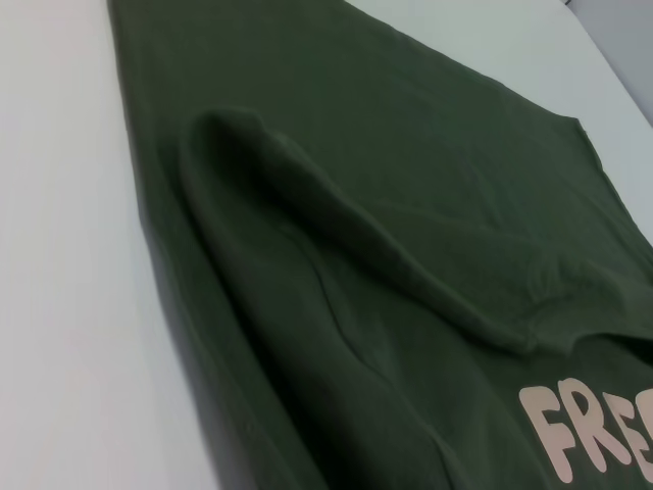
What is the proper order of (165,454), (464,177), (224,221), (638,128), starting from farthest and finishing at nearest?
(638,128)
(464,177)
(224,221)
(165,454)

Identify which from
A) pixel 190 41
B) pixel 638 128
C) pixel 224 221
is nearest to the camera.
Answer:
pixel 224 221

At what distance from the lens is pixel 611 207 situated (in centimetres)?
56.3

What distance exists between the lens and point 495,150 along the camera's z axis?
1.547 feet

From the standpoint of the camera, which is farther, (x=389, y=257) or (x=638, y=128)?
(x=638, y=128)

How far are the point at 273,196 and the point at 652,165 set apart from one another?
0.685 meters

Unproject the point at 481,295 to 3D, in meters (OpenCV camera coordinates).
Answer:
(0.081, 0.024, 0.315)

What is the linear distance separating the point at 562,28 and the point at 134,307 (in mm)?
907

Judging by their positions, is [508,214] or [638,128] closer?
[508,214]

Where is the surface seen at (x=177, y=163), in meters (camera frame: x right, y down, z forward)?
(-0.056, -0.034, 0.246)

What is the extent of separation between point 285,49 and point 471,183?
0.148 metres

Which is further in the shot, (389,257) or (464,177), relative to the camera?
(464,177)

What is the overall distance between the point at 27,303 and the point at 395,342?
0.139 meters

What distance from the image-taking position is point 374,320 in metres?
0.253

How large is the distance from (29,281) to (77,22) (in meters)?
0.132

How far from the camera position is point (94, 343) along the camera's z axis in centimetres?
18.1

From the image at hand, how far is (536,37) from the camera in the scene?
78.7 centimetres

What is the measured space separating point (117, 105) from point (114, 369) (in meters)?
0.114

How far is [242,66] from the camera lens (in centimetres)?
32.2

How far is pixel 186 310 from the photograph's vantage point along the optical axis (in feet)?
0.675

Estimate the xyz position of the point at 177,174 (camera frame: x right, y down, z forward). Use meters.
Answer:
(-0.056, -0.029, 0.242)

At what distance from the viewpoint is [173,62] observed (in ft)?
0.936

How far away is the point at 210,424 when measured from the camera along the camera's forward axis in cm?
18.9
